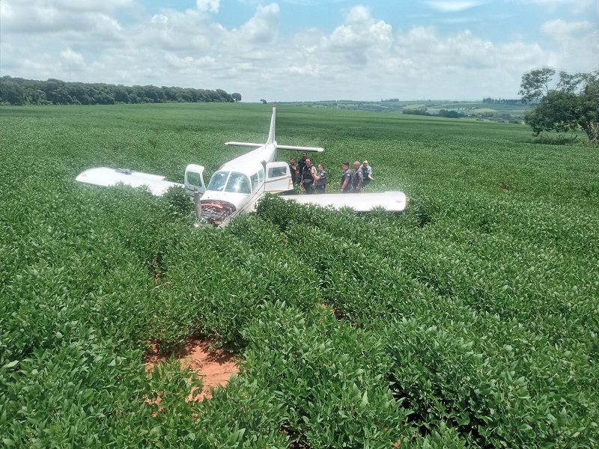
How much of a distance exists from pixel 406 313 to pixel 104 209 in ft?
33.7

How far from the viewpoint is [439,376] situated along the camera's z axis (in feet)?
17.3

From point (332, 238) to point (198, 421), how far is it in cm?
699

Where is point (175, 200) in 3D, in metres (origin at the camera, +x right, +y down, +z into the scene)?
(-4.63, -0.91, 14.71)

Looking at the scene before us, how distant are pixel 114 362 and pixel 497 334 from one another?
5.84m

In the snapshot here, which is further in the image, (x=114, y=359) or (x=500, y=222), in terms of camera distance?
(x=500, y=222)

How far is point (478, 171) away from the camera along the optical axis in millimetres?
27219

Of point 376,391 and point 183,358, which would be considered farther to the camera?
point 183,358

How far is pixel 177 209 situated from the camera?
14.0 meters

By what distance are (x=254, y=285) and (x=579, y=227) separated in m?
11.5

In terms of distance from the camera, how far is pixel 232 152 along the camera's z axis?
32.4 meters

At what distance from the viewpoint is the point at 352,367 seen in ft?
17.4

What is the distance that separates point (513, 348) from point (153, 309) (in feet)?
20.2

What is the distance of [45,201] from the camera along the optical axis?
12.8 m

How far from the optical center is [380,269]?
8672mm

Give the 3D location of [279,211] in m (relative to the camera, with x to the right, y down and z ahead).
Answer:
(-0.72, -0.47, 14.19)

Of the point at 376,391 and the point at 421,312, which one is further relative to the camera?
the point at 421,312

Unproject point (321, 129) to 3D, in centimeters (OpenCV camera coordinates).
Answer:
(389, -1683, 6938)

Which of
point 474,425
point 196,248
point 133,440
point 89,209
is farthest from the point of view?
point 89,209

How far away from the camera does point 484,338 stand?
5973 mm

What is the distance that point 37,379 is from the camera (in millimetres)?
4605

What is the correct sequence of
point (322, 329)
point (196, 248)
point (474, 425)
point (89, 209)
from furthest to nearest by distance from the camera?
1. point (89, 209)
2. point (196, 248)
3. point (322, 329)
4. point (474, 425)

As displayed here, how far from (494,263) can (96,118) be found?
72982 mm
